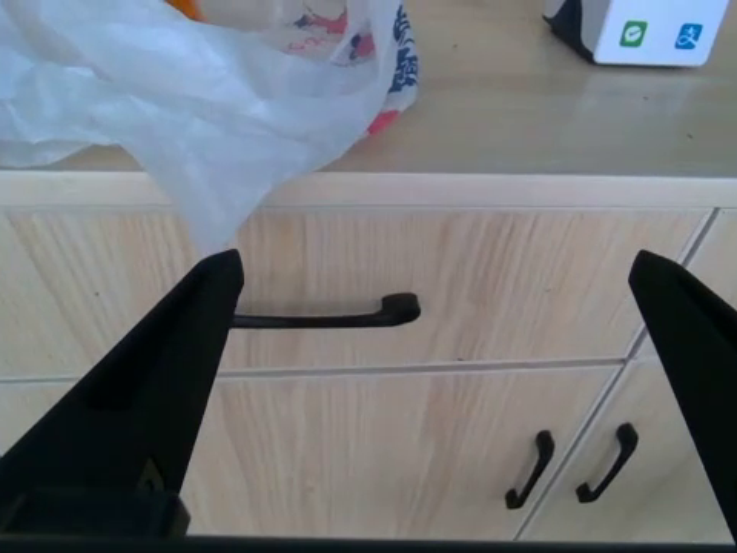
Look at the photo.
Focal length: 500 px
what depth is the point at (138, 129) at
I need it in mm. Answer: About 195 mm
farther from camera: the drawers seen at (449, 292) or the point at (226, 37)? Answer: The drawers seen at (449, 292)
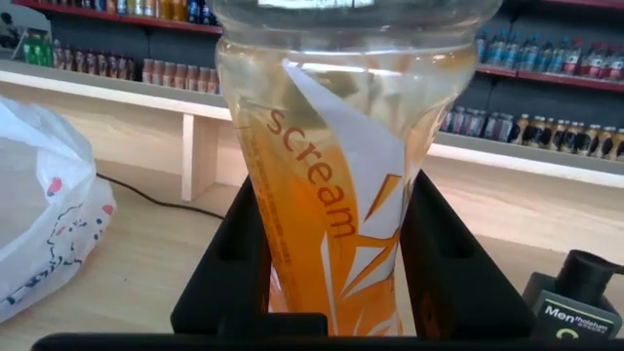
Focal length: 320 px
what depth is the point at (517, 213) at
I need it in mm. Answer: About 598 mm
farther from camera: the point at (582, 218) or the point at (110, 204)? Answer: The point at (582, 218)
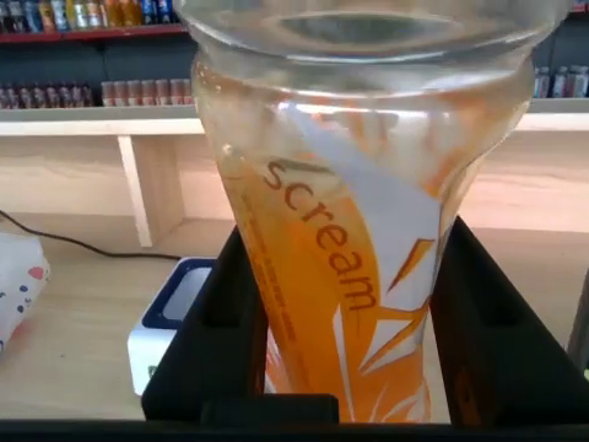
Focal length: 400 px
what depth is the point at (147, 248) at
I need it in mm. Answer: About 577 mm
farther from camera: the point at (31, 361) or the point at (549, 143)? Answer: The point at (549, 143)
